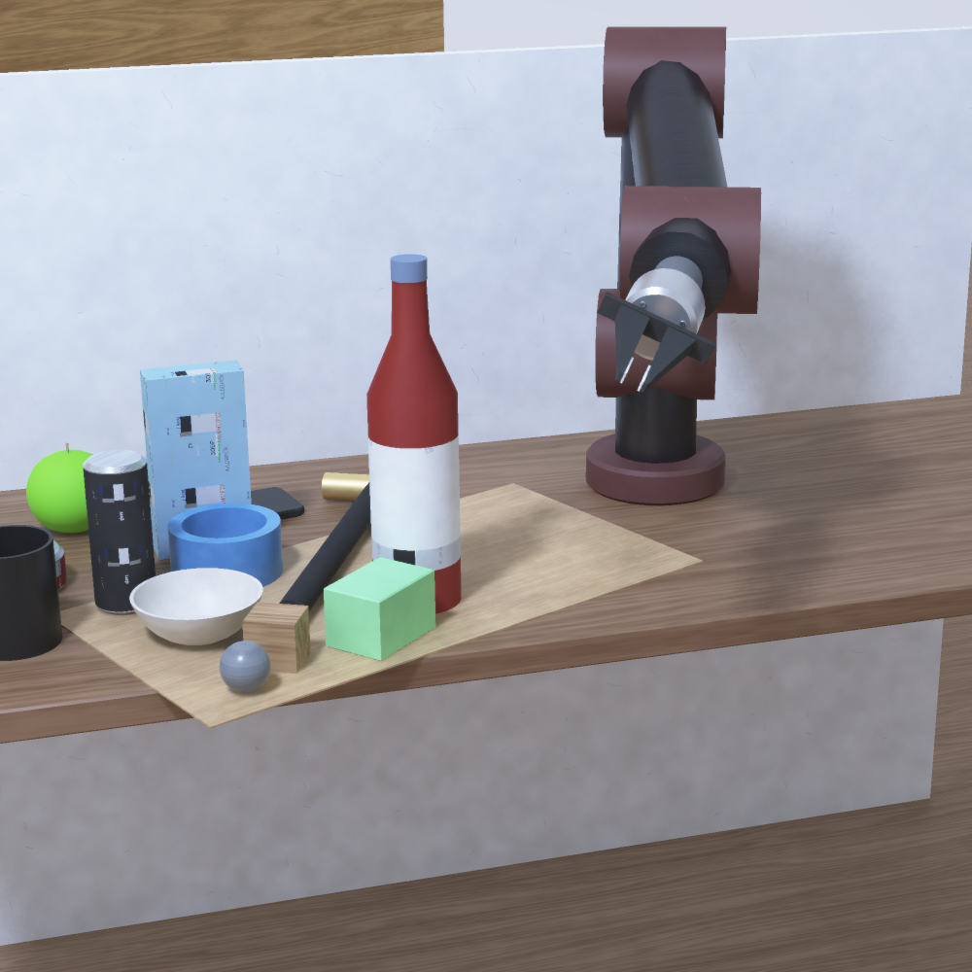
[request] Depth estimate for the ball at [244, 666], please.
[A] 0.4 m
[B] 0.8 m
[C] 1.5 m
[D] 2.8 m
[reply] [C]
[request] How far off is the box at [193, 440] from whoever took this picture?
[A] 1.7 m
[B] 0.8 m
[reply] [A]
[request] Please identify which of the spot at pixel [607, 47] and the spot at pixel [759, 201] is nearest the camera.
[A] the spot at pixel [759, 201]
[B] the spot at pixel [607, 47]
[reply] [A]
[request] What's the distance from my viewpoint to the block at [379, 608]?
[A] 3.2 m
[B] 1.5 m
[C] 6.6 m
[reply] [B]
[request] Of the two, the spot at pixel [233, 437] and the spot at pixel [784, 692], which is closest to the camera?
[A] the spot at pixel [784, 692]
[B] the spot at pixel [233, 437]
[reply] [B]
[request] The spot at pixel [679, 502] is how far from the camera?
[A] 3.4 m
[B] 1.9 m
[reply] [B]
